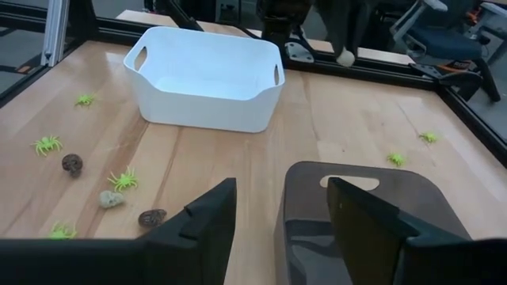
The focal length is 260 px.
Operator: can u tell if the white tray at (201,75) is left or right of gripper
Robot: Left.
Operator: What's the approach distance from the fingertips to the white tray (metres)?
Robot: 0.344 m.
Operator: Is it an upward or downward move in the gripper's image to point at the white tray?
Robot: Up.
